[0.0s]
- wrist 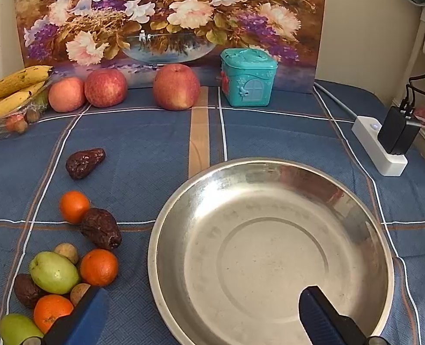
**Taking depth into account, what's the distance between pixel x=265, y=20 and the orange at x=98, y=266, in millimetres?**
462

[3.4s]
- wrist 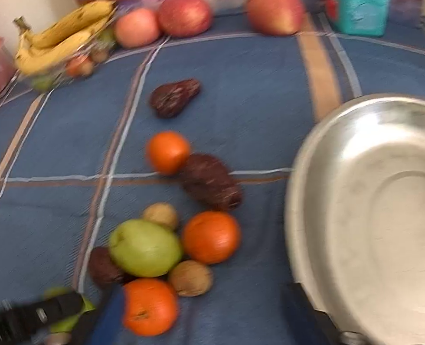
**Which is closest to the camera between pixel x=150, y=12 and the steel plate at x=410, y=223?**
steel plate at x=410, y=223

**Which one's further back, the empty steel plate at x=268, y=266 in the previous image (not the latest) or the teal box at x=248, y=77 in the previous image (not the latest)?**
teal box

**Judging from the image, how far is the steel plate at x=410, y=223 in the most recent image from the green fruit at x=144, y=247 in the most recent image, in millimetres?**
194

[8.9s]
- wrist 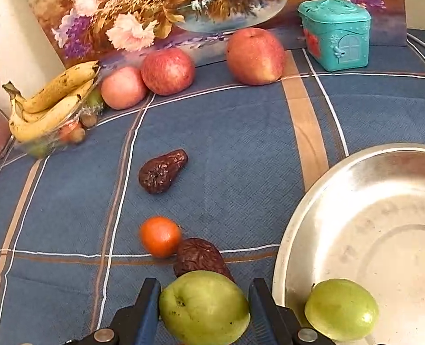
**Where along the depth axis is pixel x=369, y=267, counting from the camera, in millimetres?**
168

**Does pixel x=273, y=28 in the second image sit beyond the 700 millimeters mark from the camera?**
No

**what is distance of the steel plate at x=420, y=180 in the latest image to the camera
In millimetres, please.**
181

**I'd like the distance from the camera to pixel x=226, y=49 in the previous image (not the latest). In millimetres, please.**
314

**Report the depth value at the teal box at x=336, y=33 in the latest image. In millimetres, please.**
270

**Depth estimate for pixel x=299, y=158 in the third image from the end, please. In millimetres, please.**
340

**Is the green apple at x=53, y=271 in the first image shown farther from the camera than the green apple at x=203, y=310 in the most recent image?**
Yes

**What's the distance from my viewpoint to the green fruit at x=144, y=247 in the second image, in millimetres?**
151

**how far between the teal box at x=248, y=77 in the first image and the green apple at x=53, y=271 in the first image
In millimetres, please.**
370

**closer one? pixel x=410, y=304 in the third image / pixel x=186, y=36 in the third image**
pixel x=410, y=304 in the third image

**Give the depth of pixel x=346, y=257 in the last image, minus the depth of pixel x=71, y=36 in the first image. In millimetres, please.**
-237

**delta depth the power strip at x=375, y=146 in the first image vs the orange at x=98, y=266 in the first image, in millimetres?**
153

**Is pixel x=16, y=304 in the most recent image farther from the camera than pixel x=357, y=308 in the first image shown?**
Yes

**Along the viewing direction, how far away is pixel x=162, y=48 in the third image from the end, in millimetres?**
450

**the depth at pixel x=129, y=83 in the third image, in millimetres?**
376

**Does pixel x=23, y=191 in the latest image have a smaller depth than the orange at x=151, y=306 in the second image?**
No

